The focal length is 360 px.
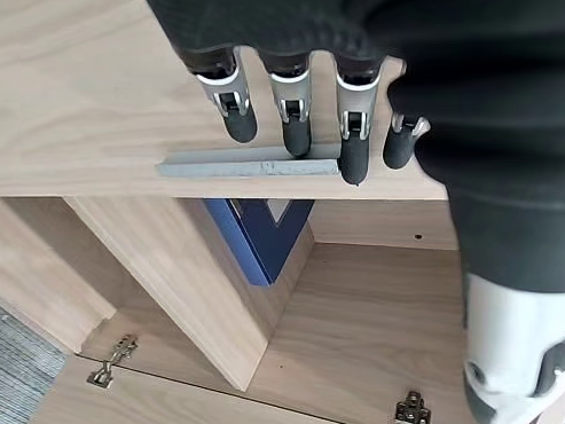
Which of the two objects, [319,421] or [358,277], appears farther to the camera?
[358,277]

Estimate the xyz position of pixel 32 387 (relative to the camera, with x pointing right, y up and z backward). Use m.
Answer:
(-0.480, -0.342, -0.718)

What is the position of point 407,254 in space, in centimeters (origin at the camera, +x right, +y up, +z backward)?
(24.0, -8.2, -66.0)

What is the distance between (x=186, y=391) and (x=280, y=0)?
2.124ft

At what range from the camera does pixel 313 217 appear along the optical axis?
0.713 meters

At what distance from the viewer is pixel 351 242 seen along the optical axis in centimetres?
72.3

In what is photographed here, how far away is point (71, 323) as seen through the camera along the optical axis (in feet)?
2.432

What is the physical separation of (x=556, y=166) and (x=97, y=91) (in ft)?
0.754

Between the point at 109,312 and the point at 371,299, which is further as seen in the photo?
the point at 109,312

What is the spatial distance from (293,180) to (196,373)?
524mm

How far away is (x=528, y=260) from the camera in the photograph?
0.192ft

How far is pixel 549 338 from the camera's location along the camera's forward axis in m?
0.066

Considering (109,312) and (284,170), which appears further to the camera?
(109,312)

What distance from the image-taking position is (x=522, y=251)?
5.8 cm

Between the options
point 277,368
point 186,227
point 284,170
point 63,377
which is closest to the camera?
point 284,170

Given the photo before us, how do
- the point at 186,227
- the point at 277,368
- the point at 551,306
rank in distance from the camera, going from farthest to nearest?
1. the point at 277,368
2. the point at 186,227
3. the point at 551,306

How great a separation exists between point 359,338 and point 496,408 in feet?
1.692

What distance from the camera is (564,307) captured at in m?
0.061

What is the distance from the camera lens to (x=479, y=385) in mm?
84

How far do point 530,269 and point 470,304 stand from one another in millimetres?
19

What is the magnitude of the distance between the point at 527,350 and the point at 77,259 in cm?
82.2

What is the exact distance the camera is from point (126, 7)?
0.582ft

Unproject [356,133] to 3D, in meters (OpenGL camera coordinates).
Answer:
(0.031, 0.032, -0.148)
